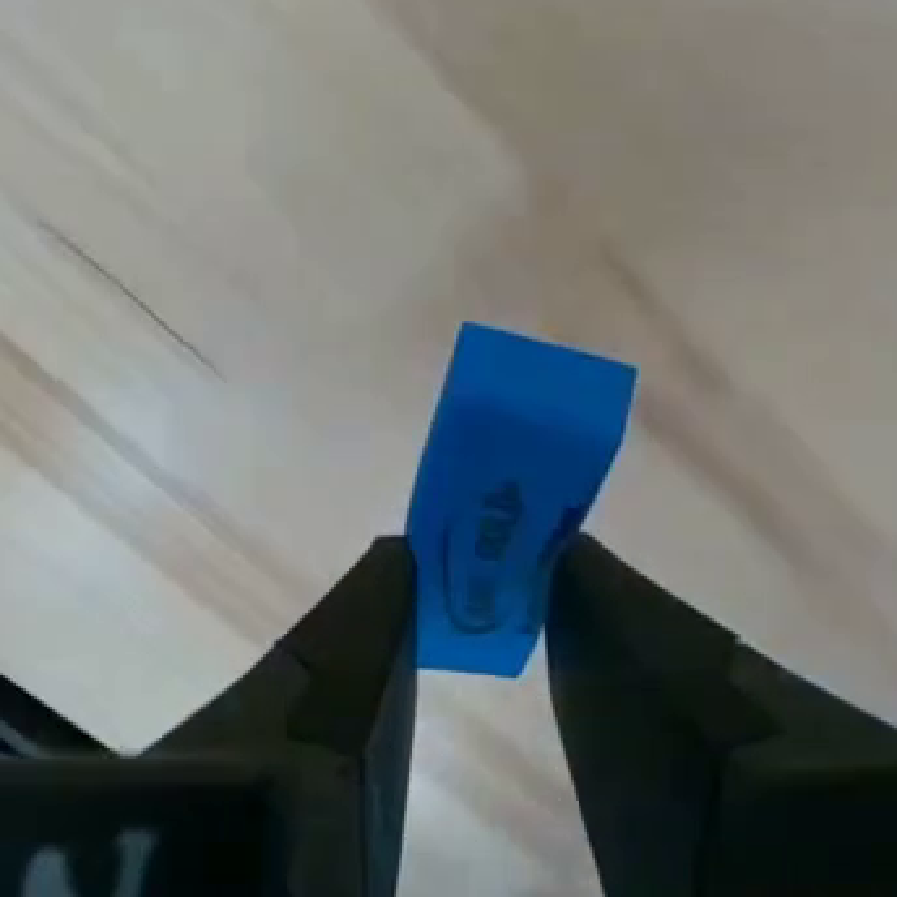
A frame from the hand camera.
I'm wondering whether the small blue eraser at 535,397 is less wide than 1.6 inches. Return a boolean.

true

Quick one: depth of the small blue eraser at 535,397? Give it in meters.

The camera is 0.089 meters from the small blue eraser at 535,397.

